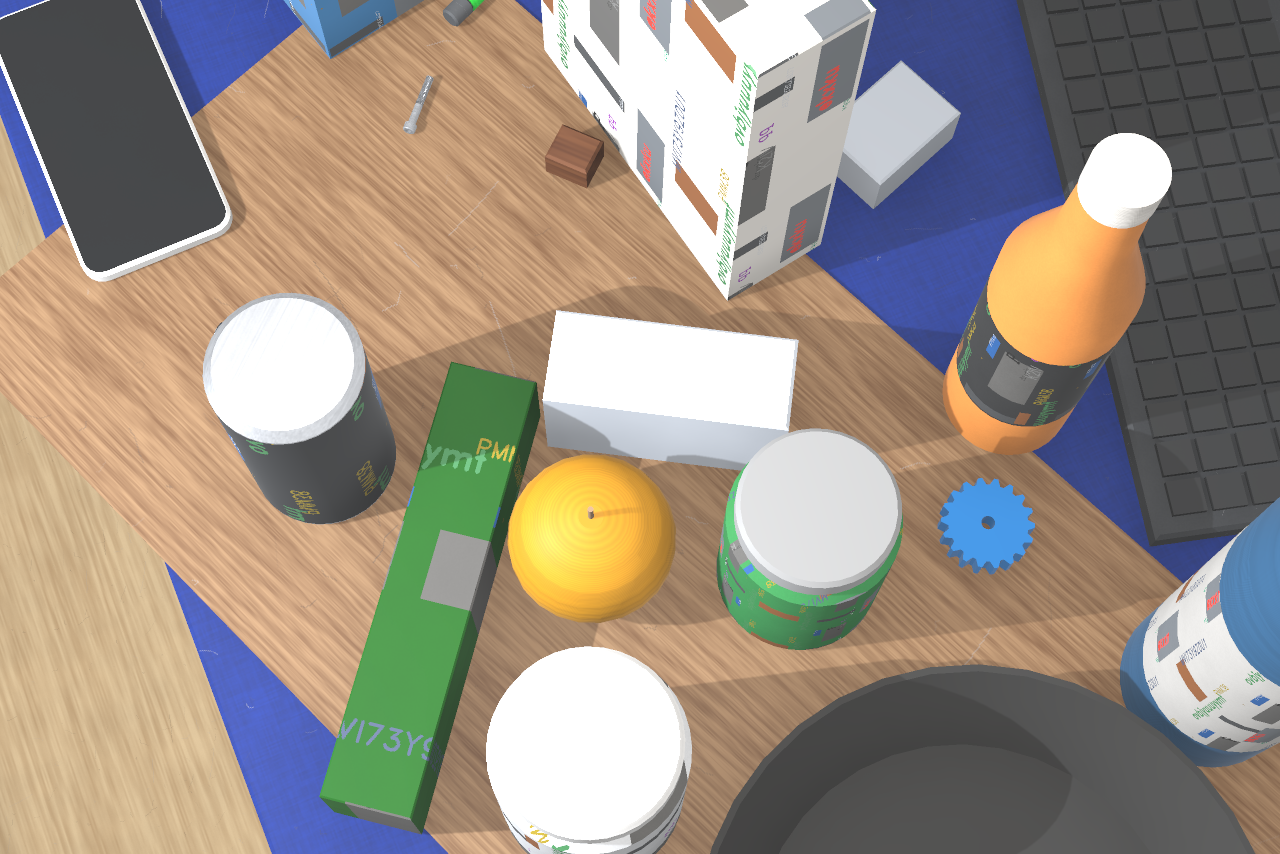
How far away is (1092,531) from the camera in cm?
87.4

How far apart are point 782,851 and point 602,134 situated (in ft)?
1.18

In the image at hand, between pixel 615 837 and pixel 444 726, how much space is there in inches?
4.97

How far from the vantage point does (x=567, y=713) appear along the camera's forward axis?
0.72 metres

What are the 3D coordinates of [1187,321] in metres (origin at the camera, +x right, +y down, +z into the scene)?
(0.259, -0.050, 0.896)

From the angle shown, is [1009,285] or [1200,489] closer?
[1009,285]

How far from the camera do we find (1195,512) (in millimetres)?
862

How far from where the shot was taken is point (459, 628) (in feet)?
2.65

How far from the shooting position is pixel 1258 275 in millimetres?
901

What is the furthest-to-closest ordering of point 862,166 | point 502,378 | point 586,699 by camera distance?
point 862,166 > point 502,378 > point 586,699

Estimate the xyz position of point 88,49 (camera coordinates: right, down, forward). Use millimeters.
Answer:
(-275, -188, 943)

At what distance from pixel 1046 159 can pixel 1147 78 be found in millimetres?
63

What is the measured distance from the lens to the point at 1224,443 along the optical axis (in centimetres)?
87.3

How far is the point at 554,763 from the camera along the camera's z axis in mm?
718

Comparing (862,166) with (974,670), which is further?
(862,166)

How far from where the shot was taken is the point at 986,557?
857 mm

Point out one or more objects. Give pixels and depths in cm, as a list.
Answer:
- bolt (418,106): 93.8 cm
- gear (982,540): 86.0 cm

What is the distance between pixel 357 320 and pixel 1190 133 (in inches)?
16.41
